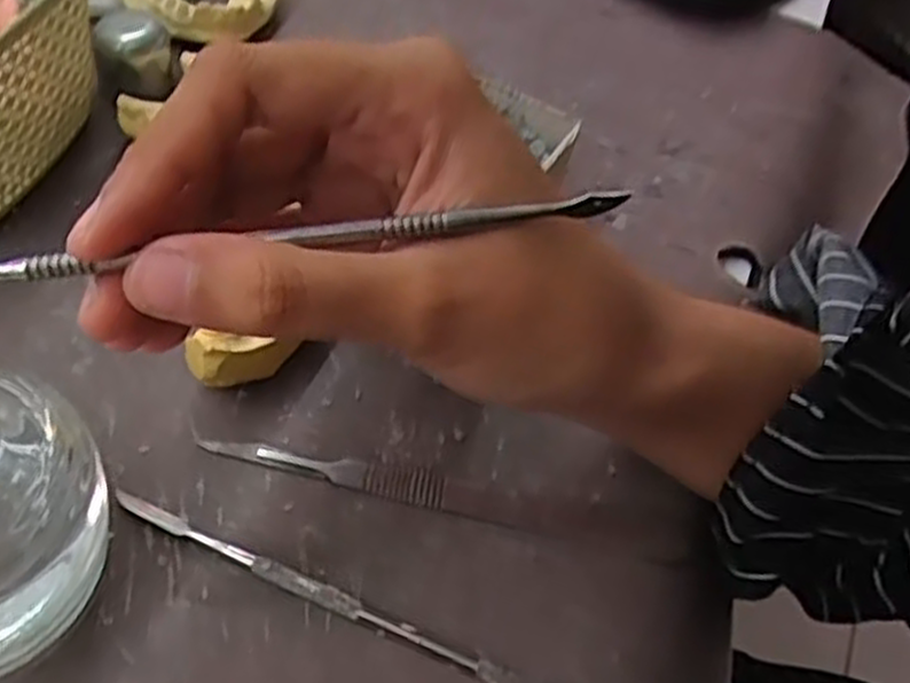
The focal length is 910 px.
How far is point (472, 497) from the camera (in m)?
0.26
